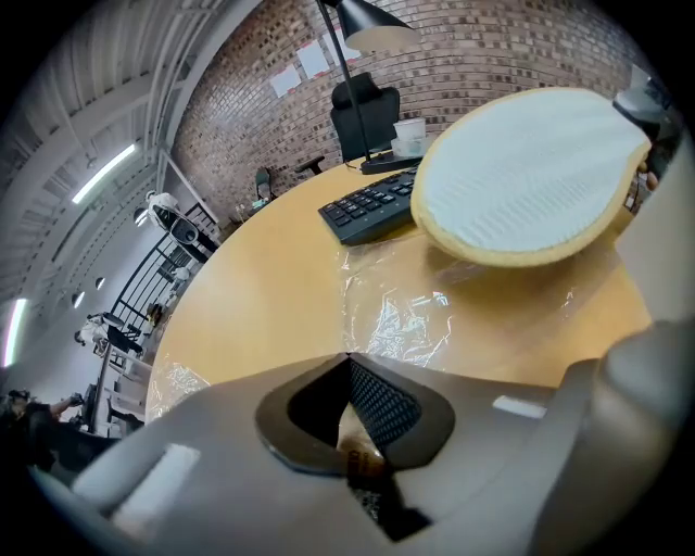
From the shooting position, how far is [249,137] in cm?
150.1

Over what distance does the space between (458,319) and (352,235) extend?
0.123m

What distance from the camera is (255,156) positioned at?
1.733 meters

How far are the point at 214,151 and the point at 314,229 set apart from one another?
10.551 ft

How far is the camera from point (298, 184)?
1.907 m

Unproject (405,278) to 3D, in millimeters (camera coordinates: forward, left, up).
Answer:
(136, -51, -2)

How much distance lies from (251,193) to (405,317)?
3.113 meters

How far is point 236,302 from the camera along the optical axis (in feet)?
0.685

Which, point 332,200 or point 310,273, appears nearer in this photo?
point 310,273

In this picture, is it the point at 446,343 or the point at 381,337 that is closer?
the point at 446,343

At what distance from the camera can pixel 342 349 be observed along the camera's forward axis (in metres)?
0.119

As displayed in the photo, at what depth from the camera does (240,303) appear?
204 millimetres

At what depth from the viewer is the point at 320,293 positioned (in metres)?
0.161

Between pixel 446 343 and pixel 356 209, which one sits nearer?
pixel 446 343

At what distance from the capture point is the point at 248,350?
0.149 metres

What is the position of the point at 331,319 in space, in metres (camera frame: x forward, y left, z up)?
(0.138, 0.013, -0.038)

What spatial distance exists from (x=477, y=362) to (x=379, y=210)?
17.0cm

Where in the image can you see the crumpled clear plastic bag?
[402, 316]
